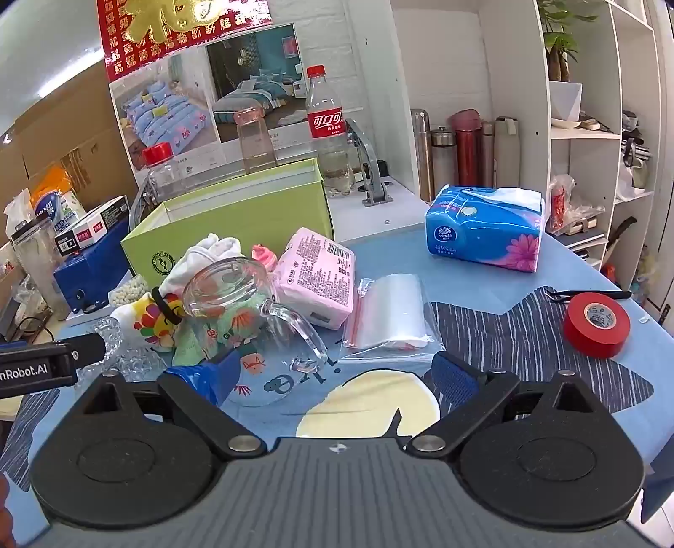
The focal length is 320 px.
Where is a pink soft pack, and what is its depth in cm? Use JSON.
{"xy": [316, 278], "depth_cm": 28.4}
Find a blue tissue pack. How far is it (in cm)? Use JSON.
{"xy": [485, 228], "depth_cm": 30.0}
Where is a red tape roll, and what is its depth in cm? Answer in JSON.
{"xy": [596, 323], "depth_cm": 21.2}
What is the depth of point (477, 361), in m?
0.223
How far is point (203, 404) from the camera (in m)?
0.068
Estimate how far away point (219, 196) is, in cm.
47.6
